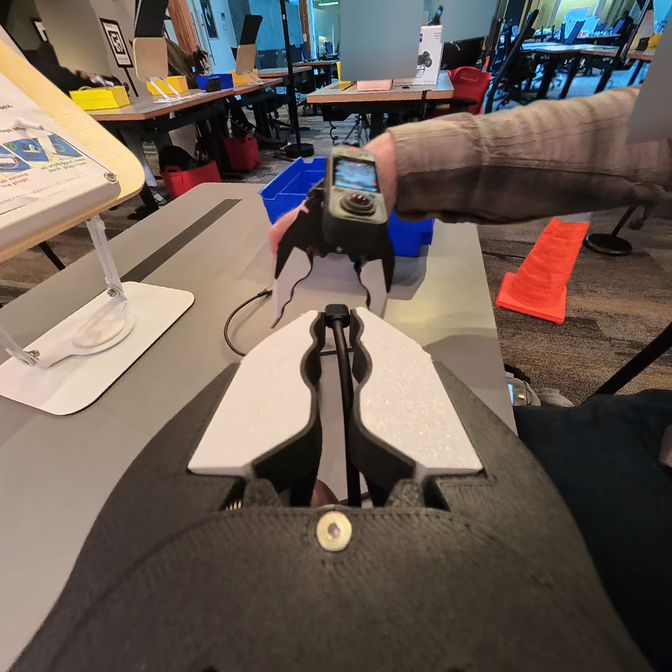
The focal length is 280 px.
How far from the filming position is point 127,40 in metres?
4.88

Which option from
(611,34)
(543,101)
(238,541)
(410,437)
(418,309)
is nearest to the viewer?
(238,541)

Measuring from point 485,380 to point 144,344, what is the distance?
432mm

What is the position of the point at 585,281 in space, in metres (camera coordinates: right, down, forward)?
(1.371, -0.300, 1.552)

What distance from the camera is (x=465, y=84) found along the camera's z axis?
188.7 centimetres

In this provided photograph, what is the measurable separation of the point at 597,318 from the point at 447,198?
1.54m

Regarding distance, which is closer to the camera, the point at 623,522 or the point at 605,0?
the point at 623,522

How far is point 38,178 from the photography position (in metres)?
0.29

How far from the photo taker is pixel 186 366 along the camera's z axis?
0.35 m

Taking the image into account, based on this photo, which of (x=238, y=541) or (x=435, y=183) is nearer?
(x=238, y=541)

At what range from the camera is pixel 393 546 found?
4.7cm

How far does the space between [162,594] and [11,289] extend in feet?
8.78

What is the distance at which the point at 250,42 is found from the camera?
276.8 cm

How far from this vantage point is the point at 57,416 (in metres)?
0.31

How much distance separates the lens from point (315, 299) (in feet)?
1.42

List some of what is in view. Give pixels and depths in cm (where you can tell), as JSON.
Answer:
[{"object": "orange cone", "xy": [538, 276], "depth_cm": 130.2}, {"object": "blue bin", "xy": [291, 189]}, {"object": "white stand", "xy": [98, 327], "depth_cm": 39.7}]

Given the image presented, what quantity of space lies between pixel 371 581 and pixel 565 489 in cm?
34.5

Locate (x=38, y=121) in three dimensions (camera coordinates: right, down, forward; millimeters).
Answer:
(-331, -239, 314)
